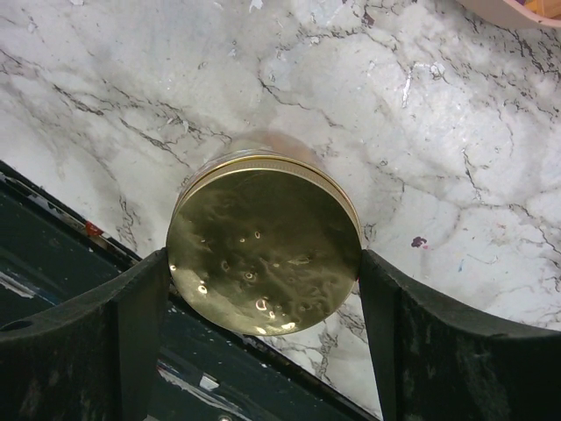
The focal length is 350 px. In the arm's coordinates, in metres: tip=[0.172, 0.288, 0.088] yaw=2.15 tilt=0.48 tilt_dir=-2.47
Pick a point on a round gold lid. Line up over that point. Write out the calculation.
Round gold lid: at (264, 241)
Spot straight below the gripper: (269, 258)
Offset right in the image ~ -0.001 m
Offset up in the image ~ 0.011 m
Image right, in the arm's axes = (cos(yaw), sin(yaw)) = (cos(2.15), sin(2.15)) = (-0.547, 0.837)
Image up, in the arm's axes = (-sin(yaw), cos(yaw)) = (-0.837, -0.547)
Move = offset right * image right + offset up * image up = -0.001 * (-0.547, 0.837) + 0.011 * (-0.837, -0.547) = (-0.009, -0.007) m
Goal = tip + move = (0.172, 0.288) + (-0.009, -0.007) = (0.163, 0.281) m
Distance to move = sqrt((-0.009)**2 + (-0.007)**2) = 0.011 m
Lined up before the move (within 0.02 m)? 0.011 < 0.02, so yes
